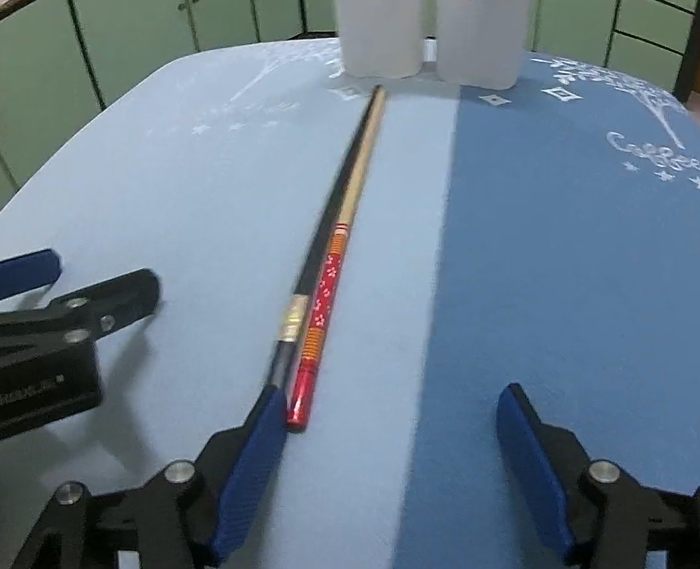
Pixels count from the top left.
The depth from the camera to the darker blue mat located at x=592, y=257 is 0.152m.
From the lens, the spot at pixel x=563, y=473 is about 0.071m away.
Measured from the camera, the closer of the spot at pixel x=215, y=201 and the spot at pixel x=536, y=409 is the spot at pixel x=536, y=409.
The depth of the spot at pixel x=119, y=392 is 0.134m.
